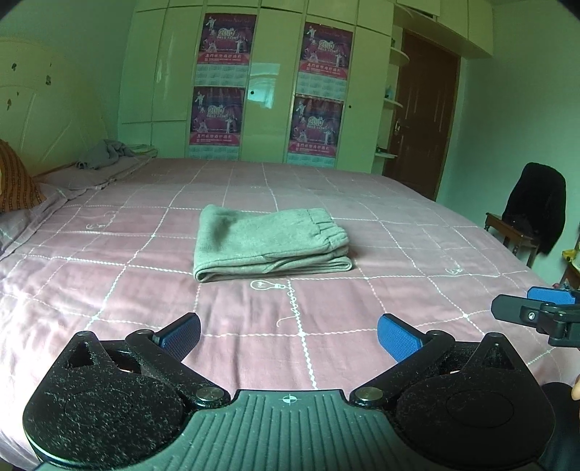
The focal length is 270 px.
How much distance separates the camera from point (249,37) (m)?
around 1.600m
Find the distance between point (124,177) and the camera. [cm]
around 104.5cm
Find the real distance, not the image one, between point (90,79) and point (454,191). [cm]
around 374.8cm
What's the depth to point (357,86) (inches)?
around 75.2in
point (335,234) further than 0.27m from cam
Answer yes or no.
yes
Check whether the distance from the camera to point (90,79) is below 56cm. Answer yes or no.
no
